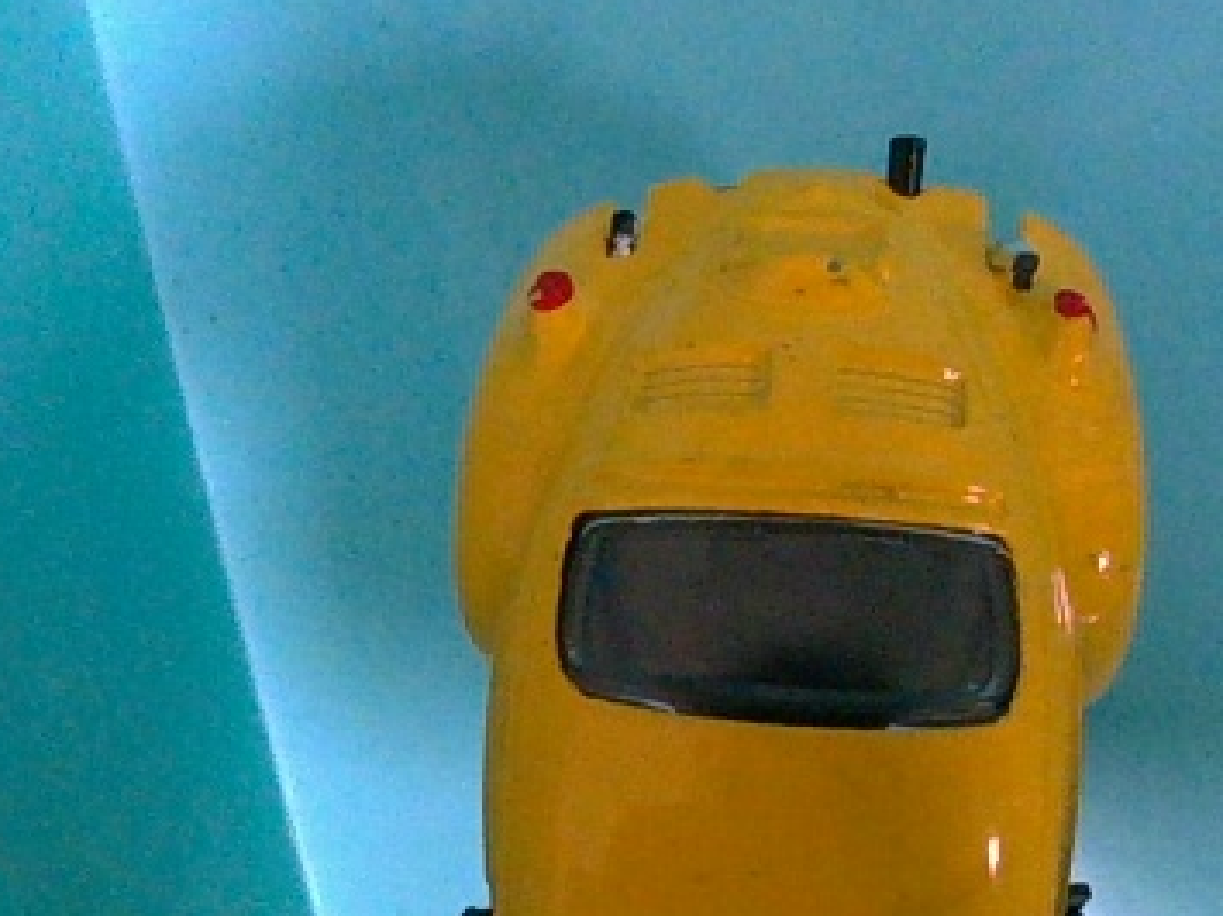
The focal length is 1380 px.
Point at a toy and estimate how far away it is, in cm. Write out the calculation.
Position in the image: (804, 497)
Edges: (487, 757), (1076, 757)
Apparent size = 1076 - 487 = 589 px
True size ≈ 3.5 cm
Distance from the camera = focal length * true size / apparent size = 1380 * 3.5 / 589 = 8.2 cm
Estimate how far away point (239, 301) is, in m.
0.13
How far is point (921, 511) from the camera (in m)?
0.08
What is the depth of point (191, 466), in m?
0.14
